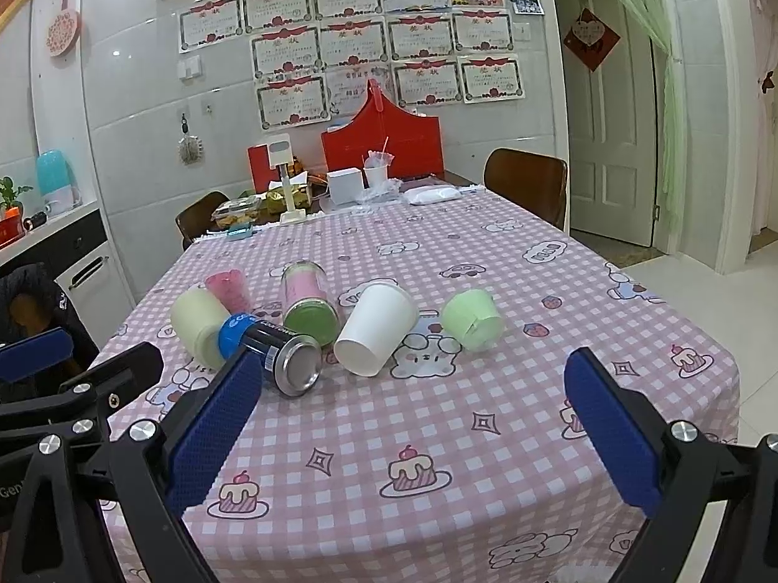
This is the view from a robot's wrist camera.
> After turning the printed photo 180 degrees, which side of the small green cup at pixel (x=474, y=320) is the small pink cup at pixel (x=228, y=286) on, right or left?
right
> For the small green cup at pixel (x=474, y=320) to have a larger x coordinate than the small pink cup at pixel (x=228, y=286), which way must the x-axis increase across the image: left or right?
right
